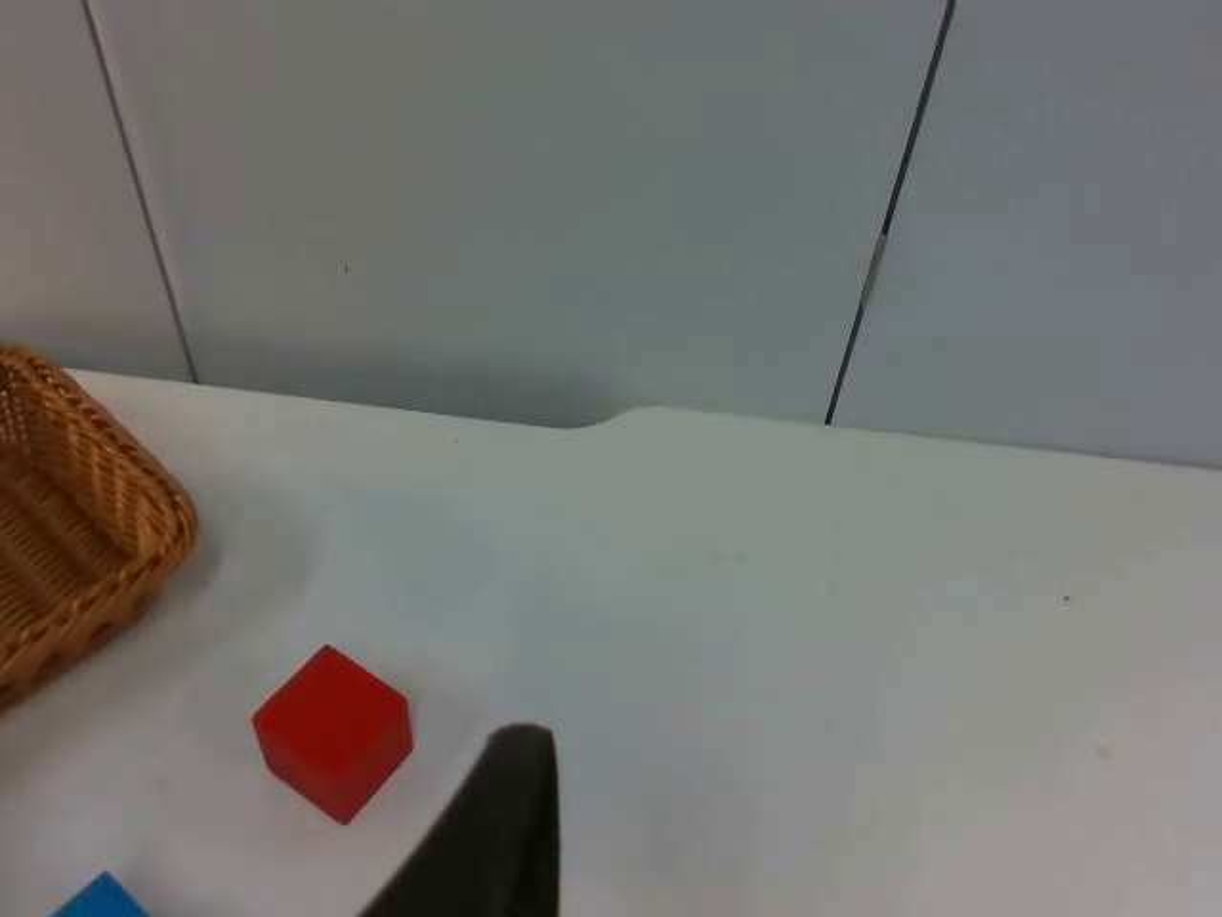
### how wide the red cube is (cm)?
6.4

### What's the distance to the red cube from the camera position (cm)?
50.8

